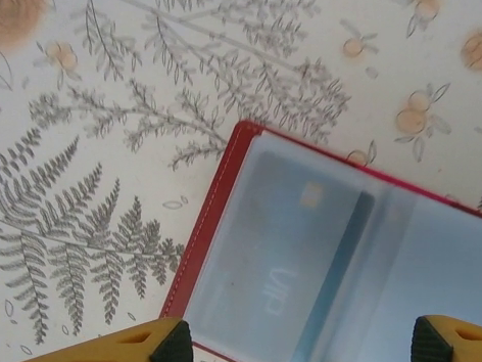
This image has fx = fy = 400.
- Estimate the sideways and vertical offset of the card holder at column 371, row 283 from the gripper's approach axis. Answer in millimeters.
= 30 right / 39 down
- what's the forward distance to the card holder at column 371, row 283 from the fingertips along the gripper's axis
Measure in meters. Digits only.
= 0.067
